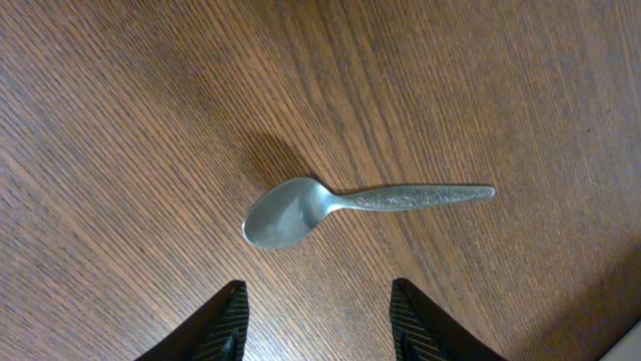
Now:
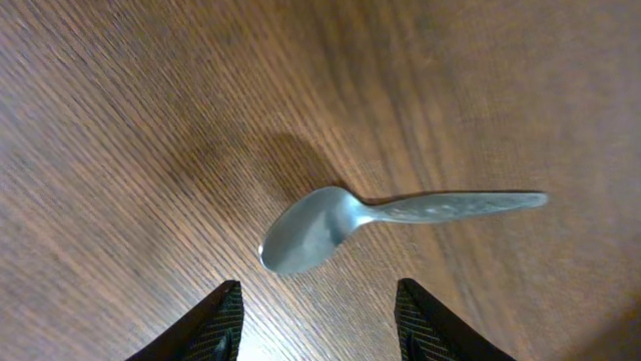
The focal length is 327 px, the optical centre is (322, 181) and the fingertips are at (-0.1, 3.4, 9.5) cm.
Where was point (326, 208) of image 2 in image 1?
[299, 196]
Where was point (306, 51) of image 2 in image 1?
[282, 67]
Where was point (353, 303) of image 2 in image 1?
[327, 282]
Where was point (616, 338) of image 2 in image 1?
[571, 321]
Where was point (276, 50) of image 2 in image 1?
[257, 66]
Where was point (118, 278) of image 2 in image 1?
[125, 254]
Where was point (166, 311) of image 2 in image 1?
[167, 284]
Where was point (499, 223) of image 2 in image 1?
[454, 212]
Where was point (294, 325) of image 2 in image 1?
[276, 300]
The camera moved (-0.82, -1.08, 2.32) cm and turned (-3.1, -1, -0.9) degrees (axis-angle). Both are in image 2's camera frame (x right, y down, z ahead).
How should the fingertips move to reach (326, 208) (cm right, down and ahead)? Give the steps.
Match in image 1: (299, 196)
Lens distortion: small
With the camera's turn undone = (299, 196) rotated by (3.1, 1, 0.9) degrees = (305, 178)
Parallax in y = 178 - 208 = -30 px
Pixels from centre = 178 - 181 = -3 px
Depth = (focal length · move down - pixels from centre · move ahead) / parallax = (327 · (-1.08) - (-3) · 2.32) / (-30) = (-353.16 - (-6.96)) / (-30) = -346.2 / (-30) = 11.5 cm
Right of the camera = (x - centre x) · depth / focal length = (326 - 322) · 11.5 / 327 = 0.1 cm
Down from the camera = (y - centre y) · depth / focal length = (208 - 181) · 11.5 / 327 = 0.9 cm
Offset = (right, down, depth) - fingertips = (0.1, 0.9, 11.5) - (-0.1, 3.4, 9.5) = (0.2, -2.5, 2.0) cm
Would the fingertips close on that exact spot? no
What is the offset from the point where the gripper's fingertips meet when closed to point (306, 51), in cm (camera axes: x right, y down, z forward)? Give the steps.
Match in image 1: (282, 67)
Lens distortion: small
With the camera's turn undone = (282, 67) rotated by (3.1, 1, 0.9) degrees = (289, 46)
Parallax in x = 289 - 306 = -17 px
Pixels from centre = 289 - 322 = -33 px
Depth = (focal length · move right - pixels from centre · move ahead) / parallax = (327 · (-0.82) - (-33) · 2.32) / (-17) = (-268.14 - (-76.56)) / (-17) = -191.58 / (-17) = 11.3 cm
Right of the camera = (x - centre x) · depth / focal length = (306 - 322) · 11.3 / 327 = -0.6 cm
Down from the camera = (y - centre y) · depth / focal length = (51 - 181) · 11.3 / 327 = -4.5 cm
Offset = (right, down, depth) - fingertips = (-0.6, -4.5, 11.3) - (-0.1, 3.4, 9.5) = (-0.5, -7.9, 1.8) cm
Would the fingertips close on that exact spot? no
